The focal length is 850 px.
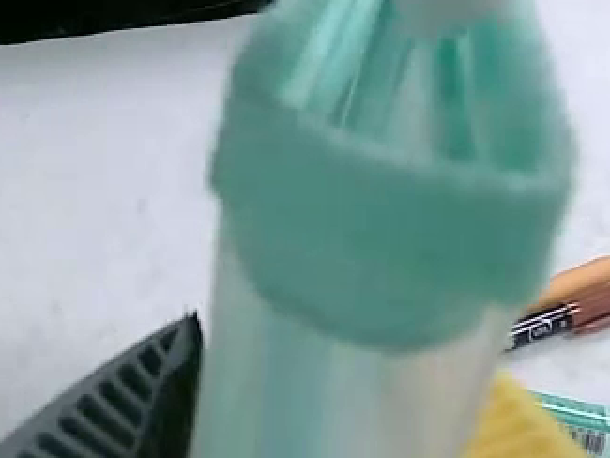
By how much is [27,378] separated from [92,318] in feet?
0.11

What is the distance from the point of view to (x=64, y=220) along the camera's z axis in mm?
362

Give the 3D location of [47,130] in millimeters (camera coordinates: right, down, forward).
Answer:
(-125, -48, 405)

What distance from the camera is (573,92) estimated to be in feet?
1.52

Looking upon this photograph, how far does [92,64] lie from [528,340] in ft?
0.87

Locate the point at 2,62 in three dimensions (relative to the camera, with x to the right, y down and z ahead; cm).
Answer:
(-16.2, -8.9, 44.1)

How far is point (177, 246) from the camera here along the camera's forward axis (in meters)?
0.36

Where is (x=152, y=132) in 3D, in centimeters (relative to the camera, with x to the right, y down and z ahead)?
(-7.5, -4.7, 41.0)

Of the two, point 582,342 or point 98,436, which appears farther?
point 582,342

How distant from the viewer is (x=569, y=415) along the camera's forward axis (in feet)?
0.97

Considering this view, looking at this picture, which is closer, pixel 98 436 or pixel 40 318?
pixel 98 436

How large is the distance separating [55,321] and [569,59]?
12.79 inches

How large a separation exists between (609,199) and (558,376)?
111 millimetres

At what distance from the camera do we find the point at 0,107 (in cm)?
41.4

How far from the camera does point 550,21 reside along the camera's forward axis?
51.9cm

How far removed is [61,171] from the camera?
38.5 cm

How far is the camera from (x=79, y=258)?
13.65 inches

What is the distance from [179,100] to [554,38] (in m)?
0.23

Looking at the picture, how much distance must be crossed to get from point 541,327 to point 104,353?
0.17 metres

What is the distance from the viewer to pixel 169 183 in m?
0.38
